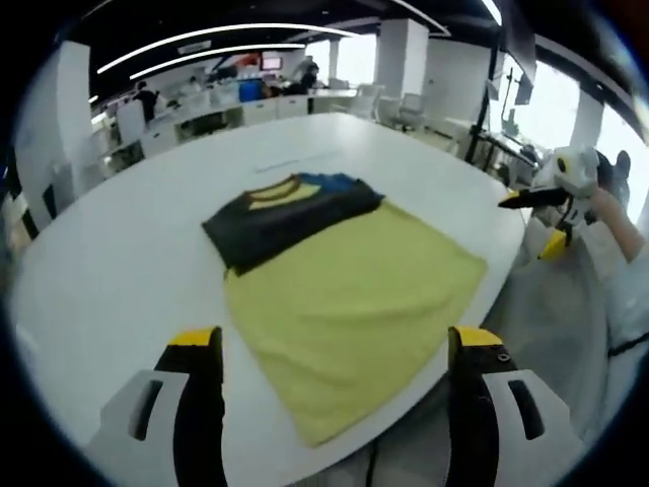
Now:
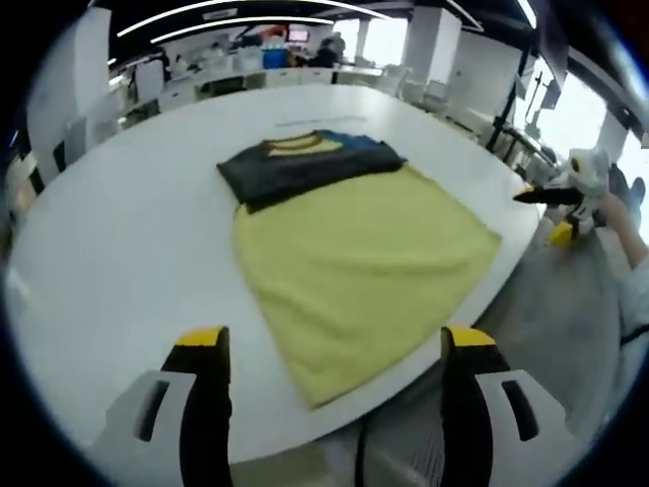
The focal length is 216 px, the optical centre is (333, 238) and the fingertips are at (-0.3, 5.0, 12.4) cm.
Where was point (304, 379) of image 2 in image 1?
[305, 423]
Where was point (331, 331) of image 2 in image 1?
[326, 382]
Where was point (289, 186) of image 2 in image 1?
[273, 242]
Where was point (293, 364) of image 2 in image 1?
[294, 412]
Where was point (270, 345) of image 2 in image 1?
[271, 397]
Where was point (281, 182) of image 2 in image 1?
[265, 239]
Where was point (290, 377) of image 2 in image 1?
[291, 422]
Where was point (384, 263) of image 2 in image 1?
[370, 311]
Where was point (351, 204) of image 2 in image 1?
[333, 254]
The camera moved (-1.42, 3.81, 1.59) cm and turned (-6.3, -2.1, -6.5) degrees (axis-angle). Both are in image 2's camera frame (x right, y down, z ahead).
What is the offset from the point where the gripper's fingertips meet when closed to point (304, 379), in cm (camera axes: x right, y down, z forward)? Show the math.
In image 1: (305, 423)
Lens distortion: too large to triangulate
Depth: about 15.1 cm
Right of the camera: about -2.4 cm
Down from the camera: about 11.8 cm
Offset = (right, down, depth) - fingertips = (-2.4, 11.8, 15.1) - (-0.3, 5.0, 12.4) = (-2.1, 6.8, 2.7) cm
Between the fingers? no
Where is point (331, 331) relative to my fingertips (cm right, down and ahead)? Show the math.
In image 1: (326, 382)
Lens distortion: too large to triangulate
Depth: about 18.3 cm
Right of the camera: about -0.2 cm
Down from the camera: about 8.4 cm
Offset = (right, down, depth) - fingertips = (-0.2, 8.4, 18.3) - (-0.3, 5.0, 12.4) = (0.1, 3.4, 5.9) cm
Between the fingers? no
